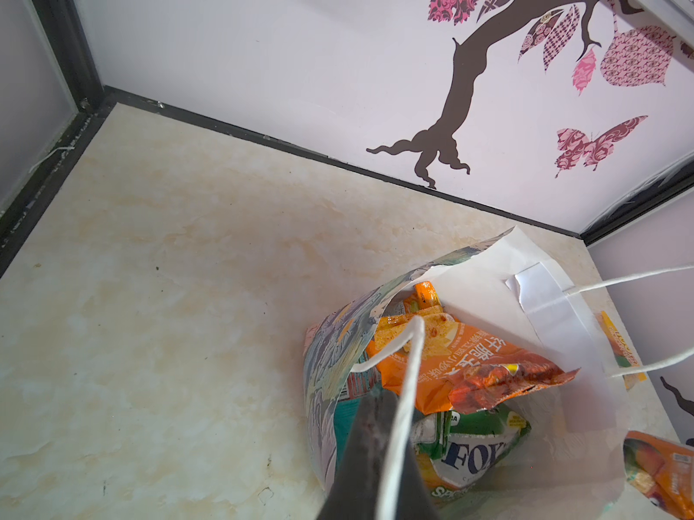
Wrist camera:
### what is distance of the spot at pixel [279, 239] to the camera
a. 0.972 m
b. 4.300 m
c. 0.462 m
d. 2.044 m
c

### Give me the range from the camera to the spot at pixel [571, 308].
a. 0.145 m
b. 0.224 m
b

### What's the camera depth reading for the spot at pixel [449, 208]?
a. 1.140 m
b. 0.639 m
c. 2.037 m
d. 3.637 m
b

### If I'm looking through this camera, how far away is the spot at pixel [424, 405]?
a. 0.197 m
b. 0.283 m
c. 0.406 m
a

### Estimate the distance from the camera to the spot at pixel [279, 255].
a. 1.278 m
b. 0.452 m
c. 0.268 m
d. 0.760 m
b

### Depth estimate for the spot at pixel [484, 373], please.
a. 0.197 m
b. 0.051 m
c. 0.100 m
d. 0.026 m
a

